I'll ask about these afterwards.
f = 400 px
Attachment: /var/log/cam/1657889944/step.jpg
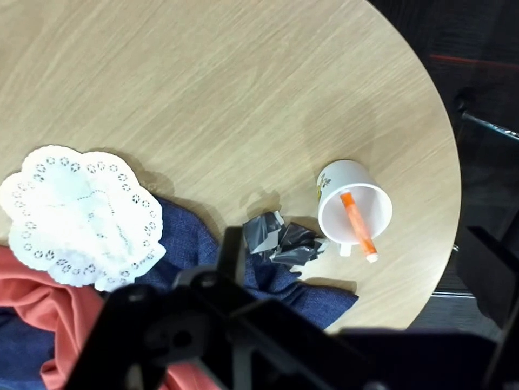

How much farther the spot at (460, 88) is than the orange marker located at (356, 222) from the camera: 74.3 cm.
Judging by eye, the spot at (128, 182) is 55.4 cm from the camera.
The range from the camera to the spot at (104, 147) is 53.7 cm.
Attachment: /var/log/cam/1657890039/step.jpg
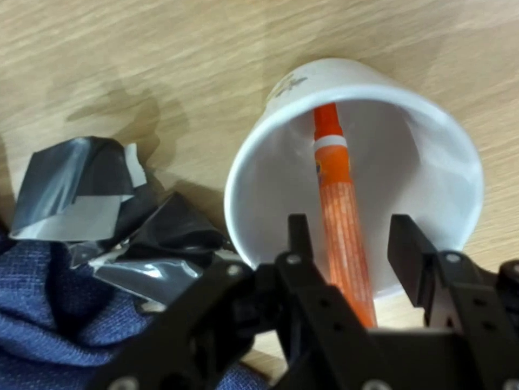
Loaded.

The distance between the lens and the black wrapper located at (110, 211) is 19.8 cm.
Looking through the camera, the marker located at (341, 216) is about 16.5 cm away.
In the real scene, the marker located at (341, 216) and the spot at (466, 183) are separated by 4.9 cm, point to point.
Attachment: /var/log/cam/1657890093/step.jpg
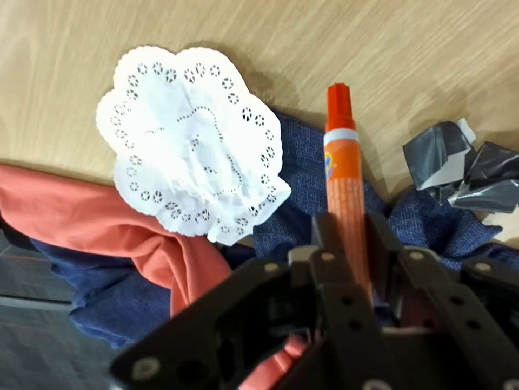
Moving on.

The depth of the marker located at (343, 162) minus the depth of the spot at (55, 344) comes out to -235.8 cm.
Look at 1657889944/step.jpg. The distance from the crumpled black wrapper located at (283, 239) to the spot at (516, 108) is 115.2 cm.
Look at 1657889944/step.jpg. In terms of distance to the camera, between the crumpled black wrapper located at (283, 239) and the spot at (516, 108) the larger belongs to the spot at (516, 108).
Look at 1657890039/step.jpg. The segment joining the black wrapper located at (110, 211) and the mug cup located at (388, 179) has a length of 14.0 cm.
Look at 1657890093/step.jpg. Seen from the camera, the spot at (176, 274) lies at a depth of 49.2 cm.
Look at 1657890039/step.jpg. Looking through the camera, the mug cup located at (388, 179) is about 20.1 cm away.
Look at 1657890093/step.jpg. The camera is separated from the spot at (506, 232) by 40.3 cm.
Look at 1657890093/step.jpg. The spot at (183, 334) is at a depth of 9.3 cm.
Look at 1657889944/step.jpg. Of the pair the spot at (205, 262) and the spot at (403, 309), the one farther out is the spot at (403, 309).
